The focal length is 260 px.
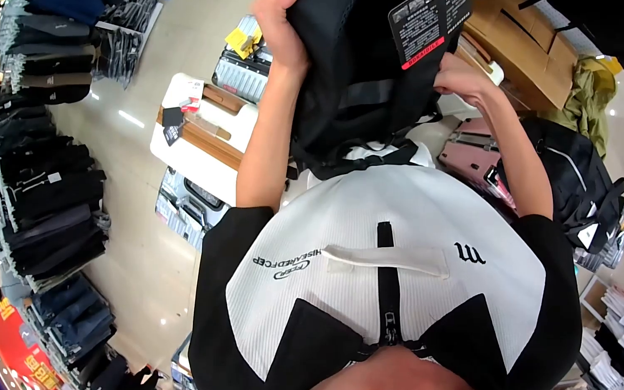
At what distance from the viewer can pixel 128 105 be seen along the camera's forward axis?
212.3cm

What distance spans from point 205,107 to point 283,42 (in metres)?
0.66

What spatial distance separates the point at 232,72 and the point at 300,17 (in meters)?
0.74

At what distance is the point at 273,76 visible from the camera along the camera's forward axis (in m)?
0.24

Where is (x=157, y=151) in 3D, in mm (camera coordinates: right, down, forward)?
(-610, -164, 860)

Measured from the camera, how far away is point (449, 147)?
1.27 meters

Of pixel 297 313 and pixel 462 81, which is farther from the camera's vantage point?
pixel 462 81

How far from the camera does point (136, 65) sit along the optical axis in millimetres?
1668

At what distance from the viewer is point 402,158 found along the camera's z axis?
1.434ft

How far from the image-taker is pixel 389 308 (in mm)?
175

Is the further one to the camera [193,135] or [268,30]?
[193,135]

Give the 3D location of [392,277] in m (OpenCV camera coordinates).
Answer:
(0.065, 0.069, 0.198)

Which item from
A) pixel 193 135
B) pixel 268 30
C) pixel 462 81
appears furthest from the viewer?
pixel 193 135

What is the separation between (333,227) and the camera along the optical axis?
28.2 cm

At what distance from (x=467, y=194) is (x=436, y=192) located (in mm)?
44

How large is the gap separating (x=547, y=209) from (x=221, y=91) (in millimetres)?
890

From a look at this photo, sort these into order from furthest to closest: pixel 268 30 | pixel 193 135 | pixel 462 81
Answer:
pixel 193 135
pixel 462 81
pixel 268 30

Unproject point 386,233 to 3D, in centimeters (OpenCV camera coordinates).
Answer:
(7.7, 4.0, 25.7)

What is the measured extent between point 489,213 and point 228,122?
0.72m

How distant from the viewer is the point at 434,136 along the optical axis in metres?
1.46

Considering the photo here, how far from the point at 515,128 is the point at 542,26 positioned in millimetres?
1054

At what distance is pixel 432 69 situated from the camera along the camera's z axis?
0.30m
